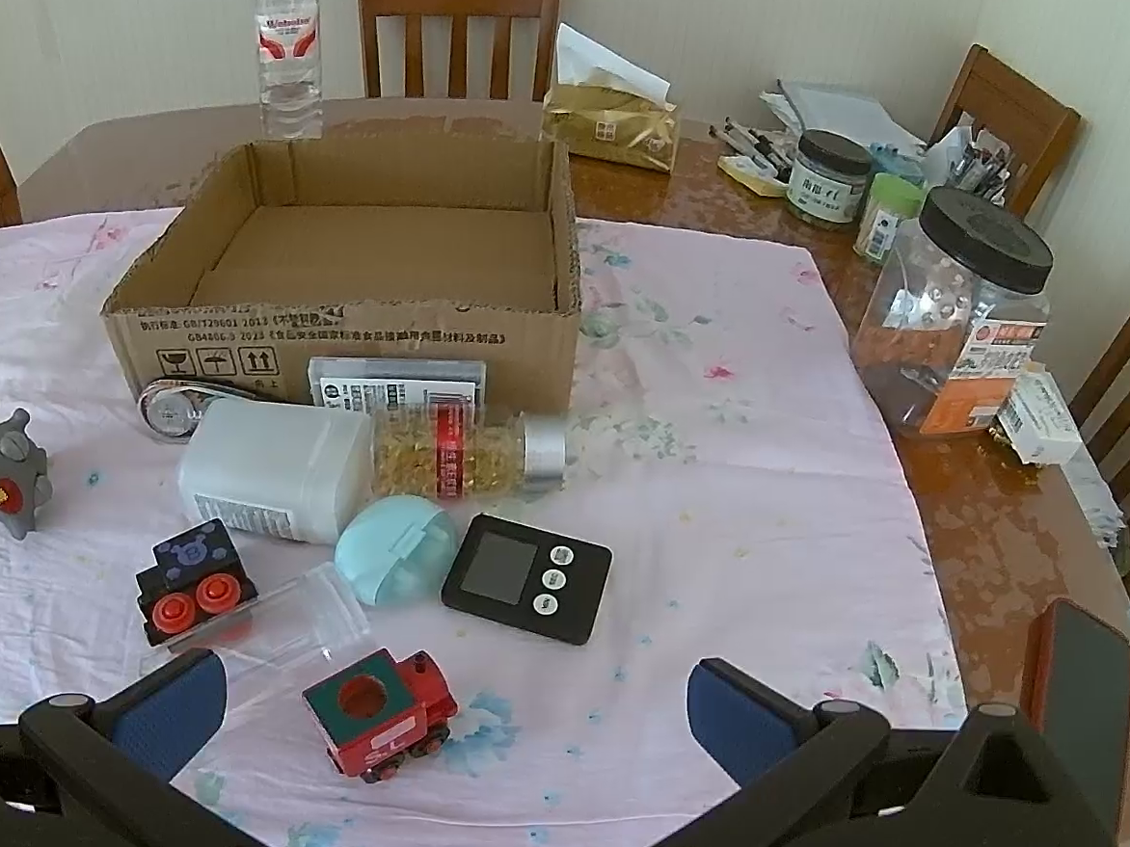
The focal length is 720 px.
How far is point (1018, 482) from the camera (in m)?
0.375
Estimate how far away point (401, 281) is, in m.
0.460
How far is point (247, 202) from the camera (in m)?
0.514
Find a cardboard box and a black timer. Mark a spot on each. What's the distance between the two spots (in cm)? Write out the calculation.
Cardboard box: at (405, 243), depth ≈ 49.7 cm
Black timer: at (528, 578), depth ≈ 32.1 cm
Gap in the image plane ≈ 23.1 cm
Depth gap = 49.7 − 32.1 = 17.6 cm
Total distance = √(gap in the image plane² + depth gap²) = √(23.1² + 17.6²) = 29.0 cm
